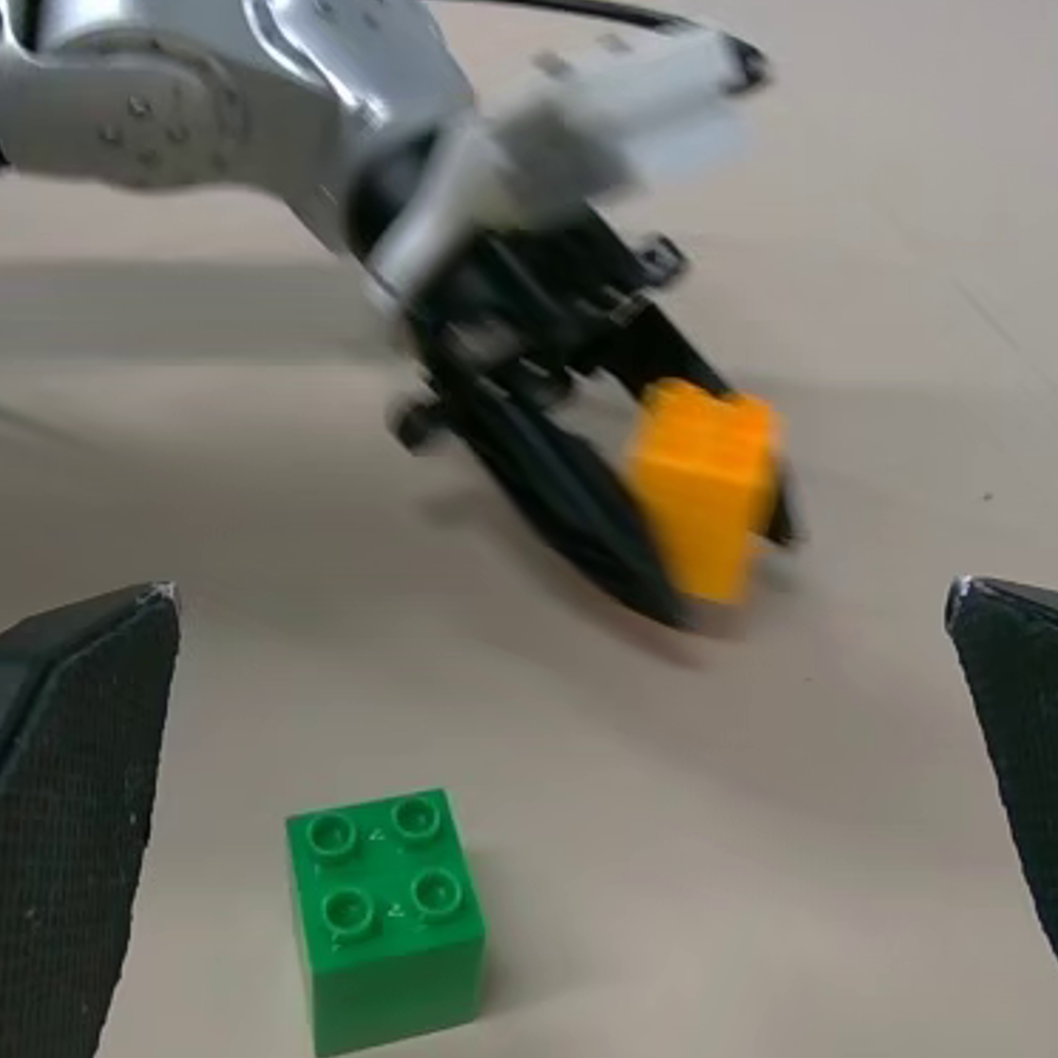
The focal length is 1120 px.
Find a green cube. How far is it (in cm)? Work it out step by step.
Position in the image: (381, 886)
Endpoints: (366, 805), (408, 1036)
Apparent size = √((408 − 366)² + (1036 − 805)²) = 235 px
True size ≈ 4.5 cm
Depth = focal length × true size ÷ apparent size = 1120 × 4.5 ÷ 235 = 21.4 cm
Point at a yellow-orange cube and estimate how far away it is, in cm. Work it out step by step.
Position in the image: (704, 452)
Endpoints: (677, 585), (722, 398)
Apparent size = √((722 − 677)² + (585 − 398)²) = 192 px
True size ≈ 4.9 cm
Depth = focal length × true size ÷ apparent size = 1120 × 4.9 ÷ 192 = 28.6 cm
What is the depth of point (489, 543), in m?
0.307
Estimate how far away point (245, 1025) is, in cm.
21.1
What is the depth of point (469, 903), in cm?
19.6
